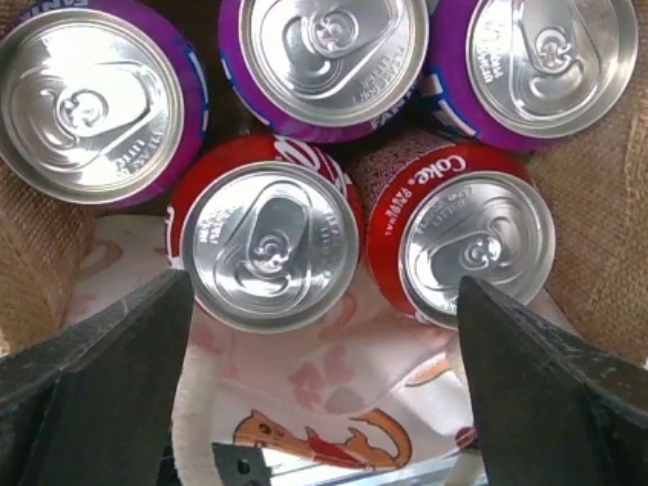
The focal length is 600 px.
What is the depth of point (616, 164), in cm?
19.3
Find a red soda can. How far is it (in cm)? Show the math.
Location: (455, 209)
Edge pixels: (367, 252), (538, 193)
Size in the image = sqrt((538 - 367)^2 + (252 - 193)^2) = 181 px
Real size: about 5.7 cm
Distance from the camera = focal length * real size / size in the image = 600 * 5.7 / 181 = 18.9 cm
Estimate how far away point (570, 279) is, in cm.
21.0
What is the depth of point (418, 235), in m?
0.187
